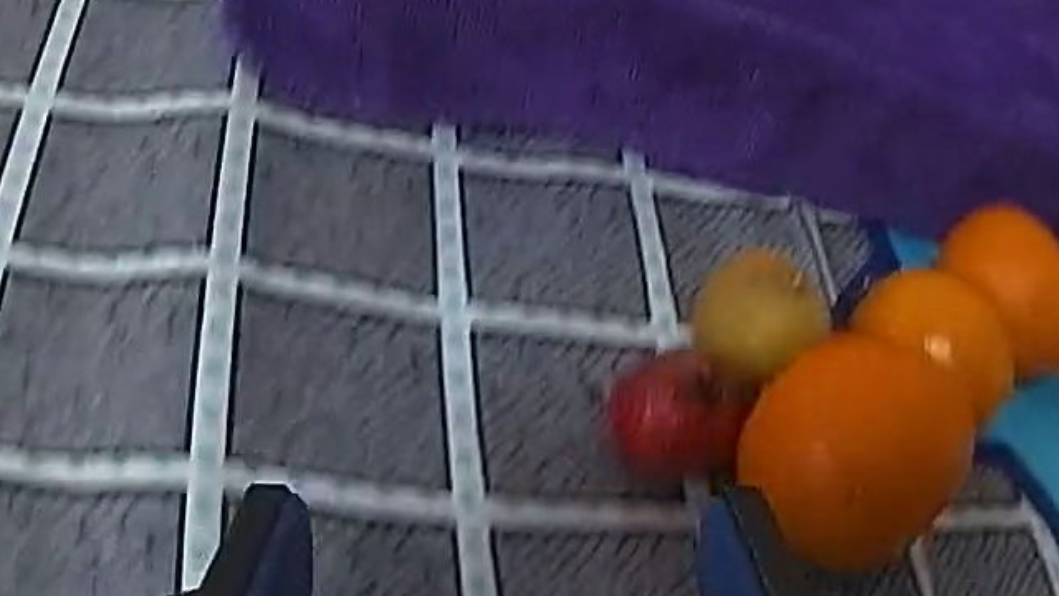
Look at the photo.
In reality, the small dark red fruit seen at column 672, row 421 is 23 mm wide.
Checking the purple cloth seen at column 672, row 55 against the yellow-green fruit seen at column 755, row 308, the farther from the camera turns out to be the purple cloth.
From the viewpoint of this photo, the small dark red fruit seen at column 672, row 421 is 163 mm away.
